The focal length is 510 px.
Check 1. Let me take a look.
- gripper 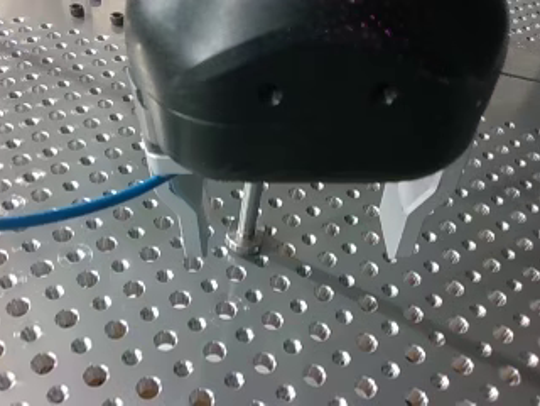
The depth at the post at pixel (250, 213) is 23 cm.
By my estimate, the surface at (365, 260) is 24 cm from the camera.
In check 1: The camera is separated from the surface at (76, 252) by 23 cm.
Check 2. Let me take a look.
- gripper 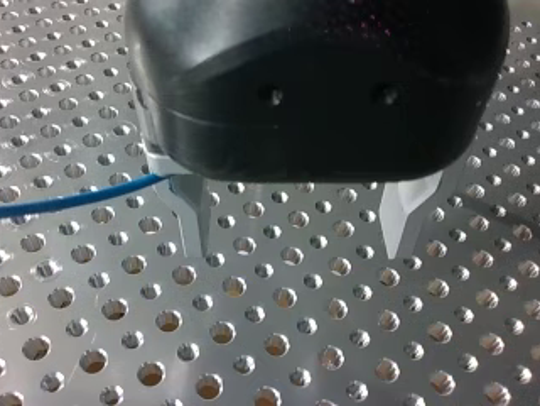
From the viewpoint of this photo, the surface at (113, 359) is 17 cm away.
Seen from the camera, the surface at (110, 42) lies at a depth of 28 cm.
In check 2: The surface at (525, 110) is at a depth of 29 cm.
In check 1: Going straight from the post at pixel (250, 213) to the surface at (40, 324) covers 10 cm.
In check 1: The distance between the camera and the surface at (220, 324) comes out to 21 cm.
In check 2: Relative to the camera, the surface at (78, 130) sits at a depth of 24 cm.
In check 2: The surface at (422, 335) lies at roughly 19 cm from the camera.
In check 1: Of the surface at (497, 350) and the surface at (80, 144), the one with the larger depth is the surface at (80, 144).
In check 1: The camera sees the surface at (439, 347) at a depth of 22 cm.
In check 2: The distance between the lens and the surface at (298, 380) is 18 cm.
